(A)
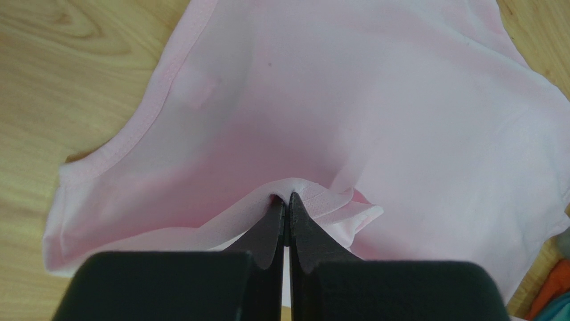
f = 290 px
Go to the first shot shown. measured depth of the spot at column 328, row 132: 25 cm
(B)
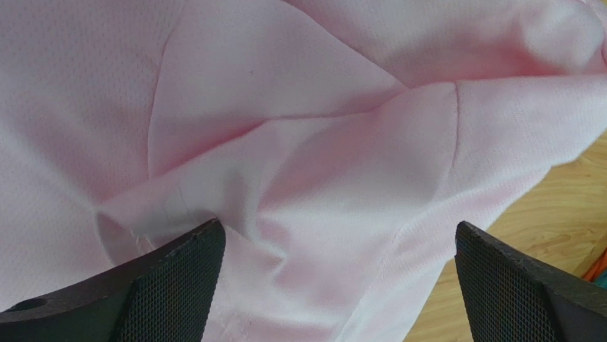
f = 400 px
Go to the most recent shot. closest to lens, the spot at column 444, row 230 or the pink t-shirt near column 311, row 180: the pink t-shirt near column 311, row 180
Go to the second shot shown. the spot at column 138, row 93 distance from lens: 12 cm
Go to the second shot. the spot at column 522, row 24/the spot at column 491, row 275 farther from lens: the spot at column 522, row 24
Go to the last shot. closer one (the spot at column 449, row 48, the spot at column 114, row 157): the spot at column 114, row 157
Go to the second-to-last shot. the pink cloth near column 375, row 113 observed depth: 27 cm
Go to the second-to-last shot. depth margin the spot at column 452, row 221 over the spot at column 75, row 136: 16 cm
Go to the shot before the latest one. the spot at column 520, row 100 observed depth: 34 cm
